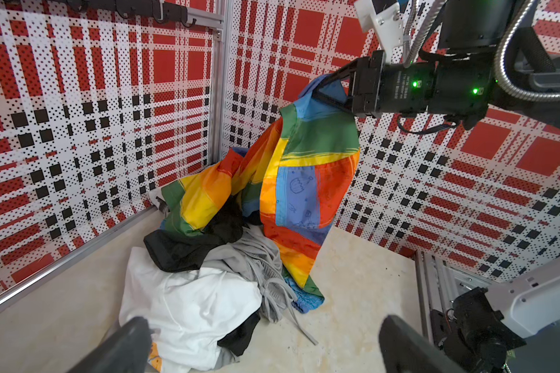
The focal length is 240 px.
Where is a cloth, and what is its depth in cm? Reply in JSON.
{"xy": [193, 306], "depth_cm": 39.6}
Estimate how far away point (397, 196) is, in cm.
69.4
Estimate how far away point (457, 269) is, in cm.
69.7
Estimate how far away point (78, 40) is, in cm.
41.8
